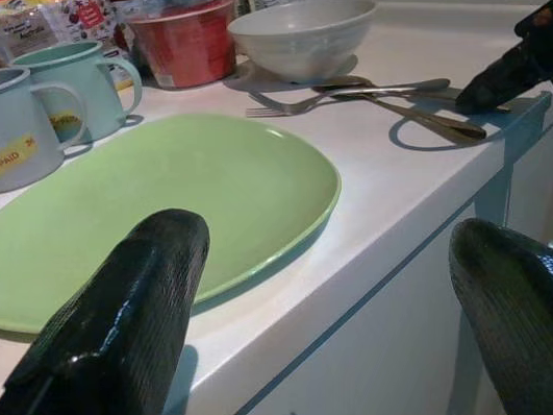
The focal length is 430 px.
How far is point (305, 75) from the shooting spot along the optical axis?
429 millimetres

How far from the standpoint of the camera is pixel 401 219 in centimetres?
24.3

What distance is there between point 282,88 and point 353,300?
0.278m

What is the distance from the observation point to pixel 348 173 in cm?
28.9

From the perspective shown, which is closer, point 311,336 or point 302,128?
point 311,336

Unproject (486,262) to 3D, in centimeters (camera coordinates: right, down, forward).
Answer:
(4.2, 1.1, 8.3)

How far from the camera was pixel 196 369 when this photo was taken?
17.9 cm

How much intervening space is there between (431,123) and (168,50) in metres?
0.299

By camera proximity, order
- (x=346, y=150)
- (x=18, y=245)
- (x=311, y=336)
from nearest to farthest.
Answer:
(x=311, y=336) → (x=18, y=245) → (x=346, y=150)

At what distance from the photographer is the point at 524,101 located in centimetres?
33.7

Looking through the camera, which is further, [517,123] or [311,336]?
[517,123]

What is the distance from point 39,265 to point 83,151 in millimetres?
167

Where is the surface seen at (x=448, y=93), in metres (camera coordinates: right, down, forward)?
(0.154, -0.102, 0.370)

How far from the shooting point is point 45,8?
448mm

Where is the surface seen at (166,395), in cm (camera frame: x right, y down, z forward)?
(-2.0, 3.5, 8.0)

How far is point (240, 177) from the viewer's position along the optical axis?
305 mm

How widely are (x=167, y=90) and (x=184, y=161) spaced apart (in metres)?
0.201

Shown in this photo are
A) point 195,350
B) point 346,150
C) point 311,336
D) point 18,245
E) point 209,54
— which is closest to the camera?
point 195,350

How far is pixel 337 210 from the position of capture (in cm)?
25.7

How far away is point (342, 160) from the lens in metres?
0.304

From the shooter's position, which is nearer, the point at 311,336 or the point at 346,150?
the point at 311,336

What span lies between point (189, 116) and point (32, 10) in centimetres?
22.9

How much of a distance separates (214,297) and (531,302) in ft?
0.527
